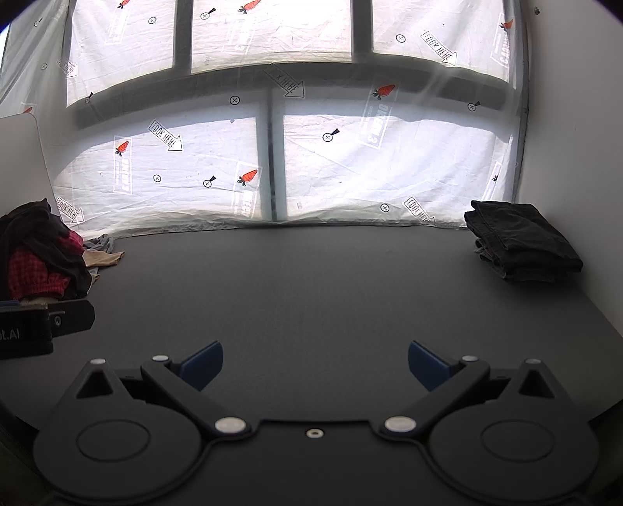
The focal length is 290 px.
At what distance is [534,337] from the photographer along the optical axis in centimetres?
45.8

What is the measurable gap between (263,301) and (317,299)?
0.112m

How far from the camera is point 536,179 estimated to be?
740mm

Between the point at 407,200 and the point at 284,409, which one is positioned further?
the point at 407,200

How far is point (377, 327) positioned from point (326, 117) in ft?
1.968

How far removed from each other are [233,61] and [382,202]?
65.8cm

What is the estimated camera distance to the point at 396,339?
48.6cm

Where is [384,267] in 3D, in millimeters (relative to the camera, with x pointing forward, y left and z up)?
(698, -162, 4)

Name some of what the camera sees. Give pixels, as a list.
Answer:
- white wall [576,136]

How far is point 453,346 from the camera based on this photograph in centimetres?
46.3

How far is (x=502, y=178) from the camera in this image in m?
0.832

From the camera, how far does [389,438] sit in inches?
2.03

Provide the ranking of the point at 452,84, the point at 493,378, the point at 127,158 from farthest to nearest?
the point at 127,158
the point at 452,84
the point at 493,378

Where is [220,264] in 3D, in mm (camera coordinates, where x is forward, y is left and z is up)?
(713, 249, 13)

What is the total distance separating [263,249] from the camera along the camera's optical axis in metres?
0.782

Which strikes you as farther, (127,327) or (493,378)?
(127,327)

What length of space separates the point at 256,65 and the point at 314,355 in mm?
773

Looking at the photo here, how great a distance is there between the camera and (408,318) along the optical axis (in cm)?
53.4
